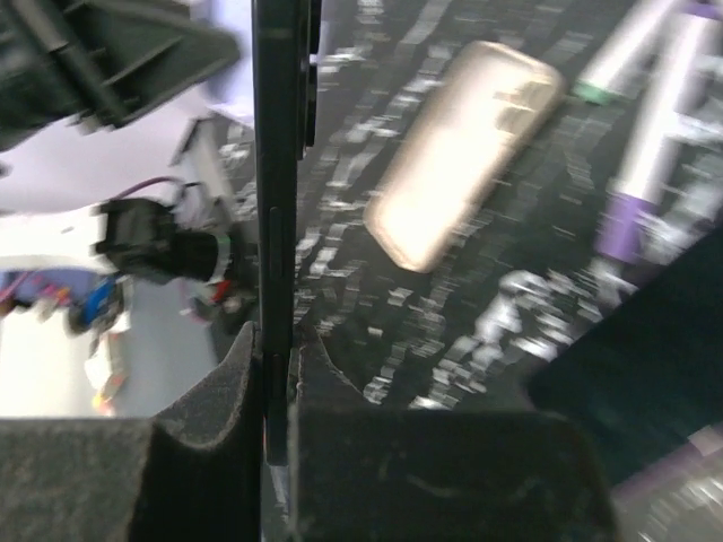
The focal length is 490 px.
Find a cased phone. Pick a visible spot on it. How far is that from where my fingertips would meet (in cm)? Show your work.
Where the fingertips would meet: pixel (282, 334), depth ≈ 14.9 cm
Cased phone: pixel (495, 101), depth ≈ 31.6 cm
Forward = object depth - fingertip depth = 31.6 - 14.9 = 16.7 cm
Right of the fingertips ≈ 12.9 cm
Down from the fingertips ≈ -13.1 cm
Total distance = √(forward² + right² + down²) = √(16.7² + 12.9² + (-13.1)²) = 24.8 cm
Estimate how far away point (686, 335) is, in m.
0.210
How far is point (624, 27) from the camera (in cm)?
25.9
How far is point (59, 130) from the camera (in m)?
0.727
